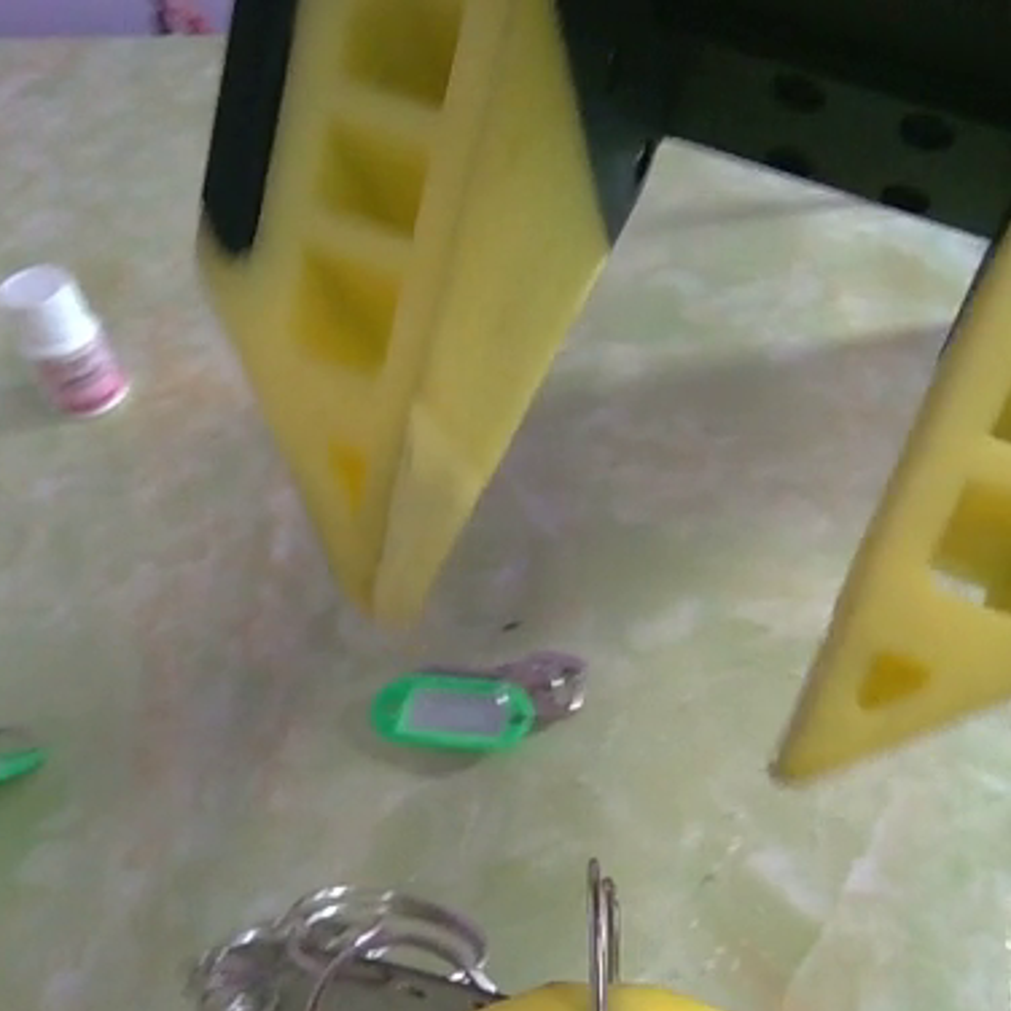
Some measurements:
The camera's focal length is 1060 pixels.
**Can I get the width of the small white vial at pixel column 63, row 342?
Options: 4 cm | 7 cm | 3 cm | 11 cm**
3 cm

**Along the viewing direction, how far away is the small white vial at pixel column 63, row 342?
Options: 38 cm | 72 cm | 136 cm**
38 cm

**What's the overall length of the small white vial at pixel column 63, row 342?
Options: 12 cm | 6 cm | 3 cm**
6 cm

